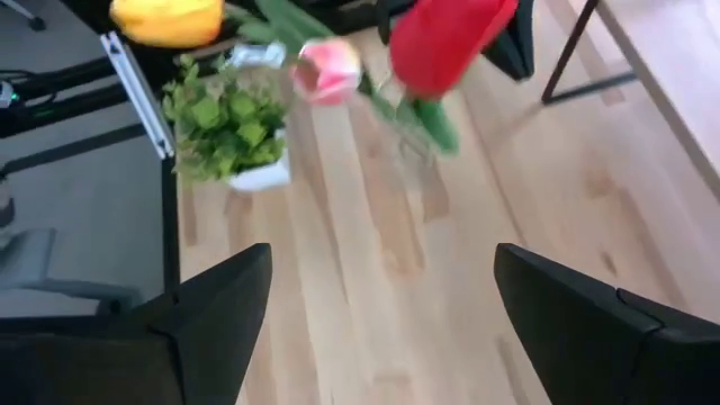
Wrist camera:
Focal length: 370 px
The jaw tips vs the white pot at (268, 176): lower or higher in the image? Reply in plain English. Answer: In the image, the jaw tips appear lower than the white pot at (268, 176).
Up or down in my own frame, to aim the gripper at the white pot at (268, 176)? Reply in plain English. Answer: In the gripper's frame, pointing straight at the white pot at (268, 176) requires the gripper to move down.
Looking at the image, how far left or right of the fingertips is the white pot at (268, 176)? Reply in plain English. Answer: The side-to-side move that centers the gripper on the white pot at (268, 176) is 10.9 centimetres to the left.
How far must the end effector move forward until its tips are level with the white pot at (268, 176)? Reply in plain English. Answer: Counting only the direction the gripper points, the white pot at (268, 176) is ahead of the jaw tips by 28.6 centimetres.
